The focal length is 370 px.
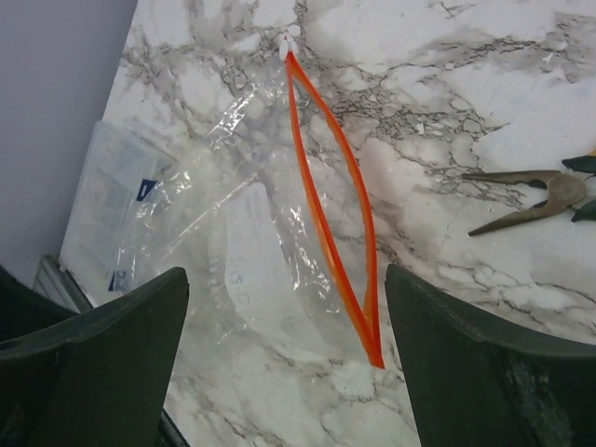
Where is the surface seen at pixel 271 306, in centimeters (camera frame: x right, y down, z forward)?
(-2.7, 7.7, 34.5)

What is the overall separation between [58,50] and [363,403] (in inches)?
23.58

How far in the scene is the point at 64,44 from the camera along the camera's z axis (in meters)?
0.516

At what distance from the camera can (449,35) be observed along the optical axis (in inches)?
10.34

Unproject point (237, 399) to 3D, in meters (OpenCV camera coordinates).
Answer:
(-0.063, 0.174, 0.365)

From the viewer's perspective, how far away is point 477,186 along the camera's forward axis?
248 mm

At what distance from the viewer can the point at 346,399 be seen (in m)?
0.296

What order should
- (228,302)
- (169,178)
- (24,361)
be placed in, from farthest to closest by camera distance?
1. (169,178)
2. (228,302)
3. (24,361)

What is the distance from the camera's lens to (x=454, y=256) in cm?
25.4

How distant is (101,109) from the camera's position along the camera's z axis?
1.944 ft

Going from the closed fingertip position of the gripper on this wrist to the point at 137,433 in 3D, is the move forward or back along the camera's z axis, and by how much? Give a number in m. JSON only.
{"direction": "back", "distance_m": 0.048}

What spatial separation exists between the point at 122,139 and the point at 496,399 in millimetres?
458

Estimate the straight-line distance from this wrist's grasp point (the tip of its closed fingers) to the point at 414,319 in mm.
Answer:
56

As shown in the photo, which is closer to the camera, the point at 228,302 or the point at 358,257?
the point at 358,257

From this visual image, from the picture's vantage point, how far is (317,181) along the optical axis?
32.2 centimetres

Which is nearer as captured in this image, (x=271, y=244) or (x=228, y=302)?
(x=271, y=244)

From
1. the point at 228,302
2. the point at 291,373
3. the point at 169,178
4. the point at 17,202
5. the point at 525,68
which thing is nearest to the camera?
the point at 525,68

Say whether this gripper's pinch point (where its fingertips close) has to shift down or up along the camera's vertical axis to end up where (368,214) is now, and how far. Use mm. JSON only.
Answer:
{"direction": "up", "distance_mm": 28}

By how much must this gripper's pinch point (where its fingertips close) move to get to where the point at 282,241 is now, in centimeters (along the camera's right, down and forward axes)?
(-1.1, -0.5, 19.2)

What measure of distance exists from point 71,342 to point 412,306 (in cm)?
9.1

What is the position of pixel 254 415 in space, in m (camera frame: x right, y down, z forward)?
(-0.044, 0.184, 0.351)

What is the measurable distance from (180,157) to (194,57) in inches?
4.69

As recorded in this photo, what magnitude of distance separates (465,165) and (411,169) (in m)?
0.038

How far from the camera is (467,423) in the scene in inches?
3.06

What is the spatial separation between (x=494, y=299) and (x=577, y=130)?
0.114 metres

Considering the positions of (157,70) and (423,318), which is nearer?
(423,318)

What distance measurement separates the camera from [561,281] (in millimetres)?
219
